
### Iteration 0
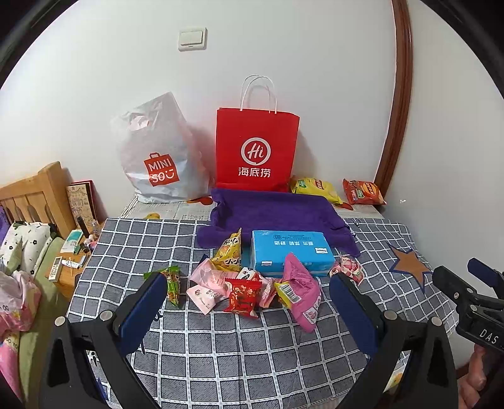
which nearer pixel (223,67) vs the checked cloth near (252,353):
checked cloth near (252,353)

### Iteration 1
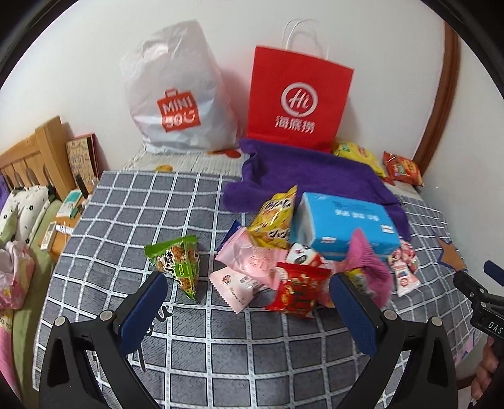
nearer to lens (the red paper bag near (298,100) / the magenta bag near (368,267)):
magenta bag

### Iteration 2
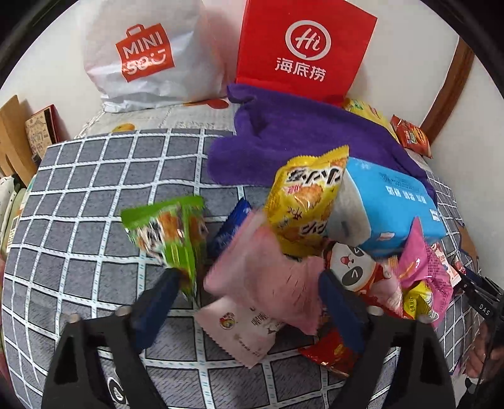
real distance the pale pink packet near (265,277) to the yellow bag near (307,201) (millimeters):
55
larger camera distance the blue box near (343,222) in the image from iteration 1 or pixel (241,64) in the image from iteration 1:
pixel (241,64) in the image from iteration 1
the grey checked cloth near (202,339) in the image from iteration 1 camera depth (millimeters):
169
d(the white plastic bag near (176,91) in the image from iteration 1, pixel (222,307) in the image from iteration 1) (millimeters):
402
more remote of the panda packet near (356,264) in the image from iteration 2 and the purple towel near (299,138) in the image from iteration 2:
purple towel
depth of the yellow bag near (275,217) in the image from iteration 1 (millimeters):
233
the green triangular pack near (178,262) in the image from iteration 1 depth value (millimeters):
190
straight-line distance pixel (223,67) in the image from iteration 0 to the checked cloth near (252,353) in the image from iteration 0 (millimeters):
720
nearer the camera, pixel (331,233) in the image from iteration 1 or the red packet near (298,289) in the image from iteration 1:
red packet near (298,289) in the image from iteration 1
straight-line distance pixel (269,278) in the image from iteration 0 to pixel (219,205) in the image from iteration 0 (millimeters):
234
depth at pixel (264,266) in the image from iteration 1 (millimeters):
199
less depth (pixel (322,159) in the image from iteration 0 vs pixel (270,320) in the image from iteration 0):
pixel (270,320) in the image from iteration 0
